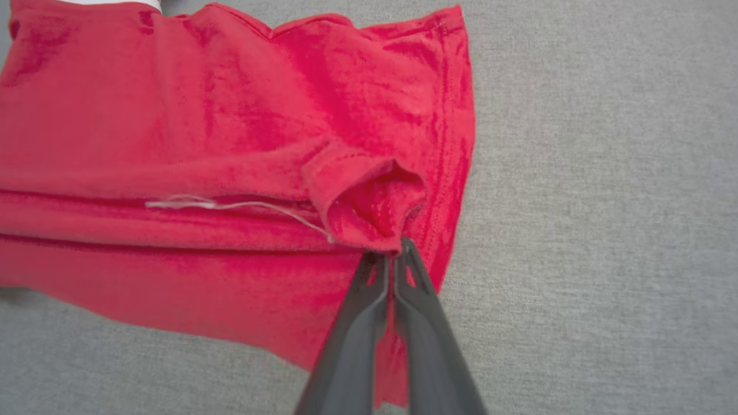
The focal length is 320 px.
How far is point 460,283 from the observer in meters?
0.151

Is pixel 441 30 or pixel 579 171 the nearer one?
pixel 579 171

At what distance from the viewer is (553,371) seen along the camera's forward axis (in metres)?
0.133

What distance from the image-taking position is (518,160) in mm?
171

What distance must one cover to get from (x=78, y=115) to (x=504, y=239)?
28.8 centimetres

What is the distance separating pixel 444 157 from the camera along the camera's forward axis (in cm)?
16.9

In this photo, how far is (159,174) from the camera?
0.499 ft

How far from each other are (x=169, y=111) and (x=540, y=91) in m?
0.229

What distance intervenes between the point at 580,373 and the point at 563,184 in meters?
0.090

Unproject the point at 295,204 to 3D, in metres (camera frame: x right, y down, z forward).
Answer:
(-0.033, -0.001, 0.146)

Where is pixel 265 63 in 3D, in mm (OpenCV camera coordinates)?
(-65, -92, 207)

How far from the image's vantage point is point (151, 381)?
0.519ft

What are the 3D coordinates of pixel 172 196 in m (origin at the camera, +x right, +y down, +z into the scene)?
(-0.092, -0.005, 0.151)

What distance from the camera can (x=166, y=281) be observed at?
0.163 metres

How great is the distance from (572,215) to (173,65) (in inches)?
10.47

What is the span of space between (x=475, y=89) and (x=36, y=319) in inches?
11.54

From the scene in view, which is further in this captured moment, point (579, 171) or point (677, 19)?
point (677, 19)

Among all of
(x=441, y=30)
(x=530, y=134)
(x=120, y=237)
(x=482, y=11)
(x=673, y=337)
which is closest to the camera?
(x=673, y=337)

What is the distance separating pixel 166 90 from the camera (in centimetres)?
21.2

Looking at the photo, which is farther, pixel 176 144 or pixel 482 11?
pixel 482 11

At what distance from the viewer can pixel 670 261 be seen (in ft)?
0.464

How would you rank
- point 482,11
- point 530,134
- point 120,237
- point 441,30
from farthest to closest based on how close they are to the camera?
point 482,11 > point 441,30 > point 530,134 > point 120,237

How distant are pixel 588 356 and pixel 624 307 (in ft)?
0.094
